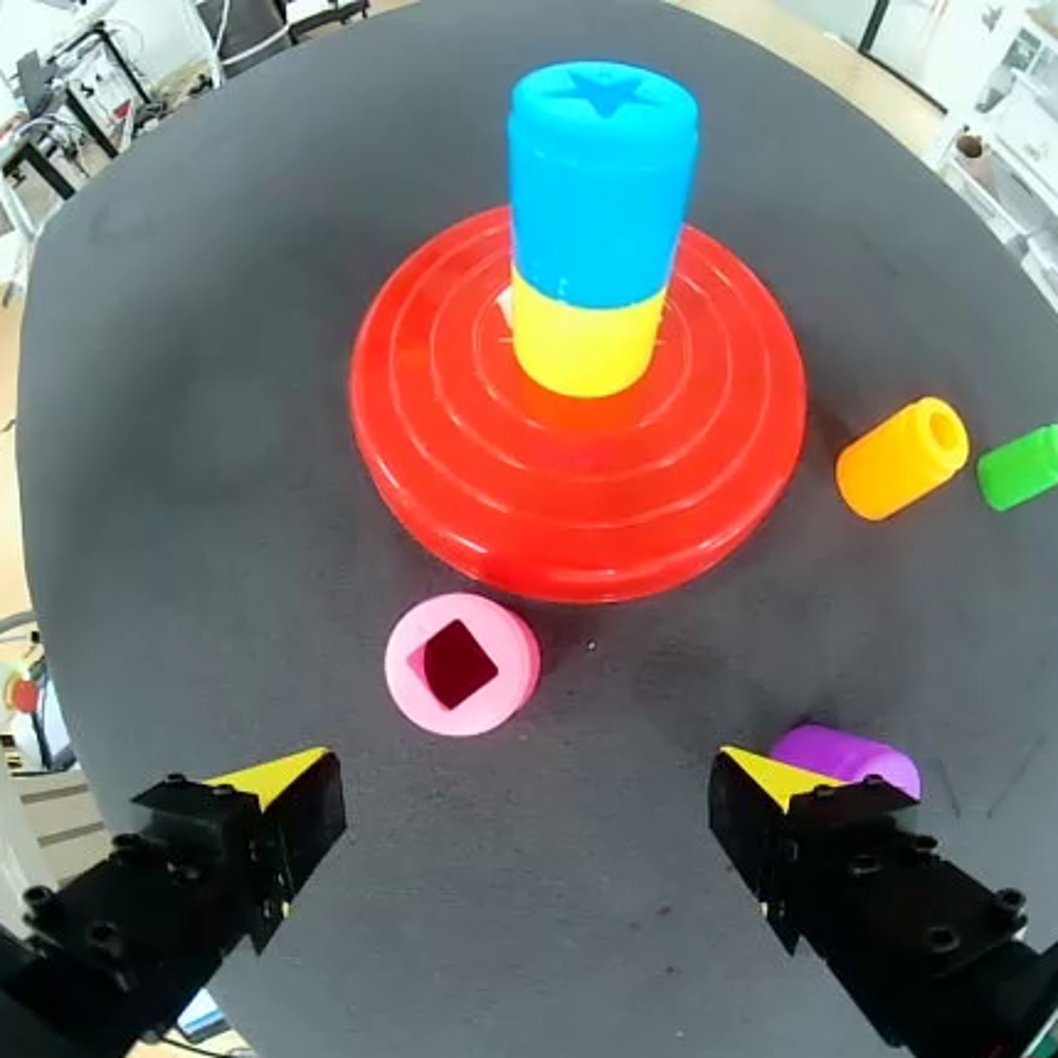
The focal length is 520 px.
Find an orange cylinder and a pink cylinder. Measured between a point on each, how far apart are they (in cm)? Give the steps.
Orange cylinder: pixel (913, 450), depth ~ 13.5 cm
Pink cylinder: pixel (459, 654), depth ~ 12.3 cm
Offset in the image plane ~ 15.2 cm
Depth offset = 13.5 - 12.3 = 1.2 cm
Distance = sqrt(offset in the image plane**2 + depth offset**2) = sqrt(15.2**2 + 1.2**2) = 15.2 cm
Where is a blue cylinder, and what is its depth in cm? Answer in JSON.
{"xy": [602, 134], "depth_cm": 6.9}
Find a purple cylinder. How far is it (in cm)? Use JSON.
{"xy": [820, 750], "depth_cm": 14.0}
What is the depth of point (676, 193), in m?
0.086
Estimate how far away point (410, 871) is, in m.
0.162
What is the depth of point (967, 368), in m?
0.188
